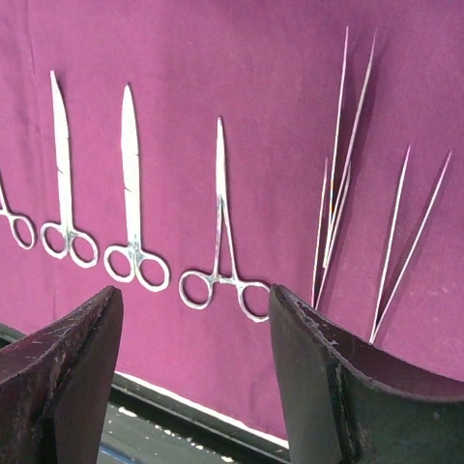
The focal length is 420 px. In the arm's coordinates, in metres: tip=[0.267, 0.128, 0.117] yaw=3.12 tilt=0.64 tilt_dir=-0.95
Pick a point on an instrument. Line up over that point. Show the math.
Instrument: at (213, 279)
Where the gripper would land: (271, 211)
Gap right in the picture ≈ -0.035 m
Gap up in the picture ≈ -0.051 m
Picture right, in the arm's axes = (cos(yaw), sin(yaw)) = (cos(3.12), sin(3.12)) = (-1.000, 0.022)
Picture up, in the arm's axes = (-sin(yaw), cos(yaw)) = (-0.022, -1.000)
Move = gap right × picture right + gap up × picture up = -0.035 × (-1.000, 0.022) + (-0.051) × (-0.022, -1.000) = (0.036, 0.050) m
Goal = tip + move = (0.267, 0.128) + (0.036, 0.050) = (0.303, 0.178) m
Distance to move = √(0.036² + 0.050²) = 0.062 m
Lined up before moving (within 0.02 m)? 0.062 ≥ 0.02, so no
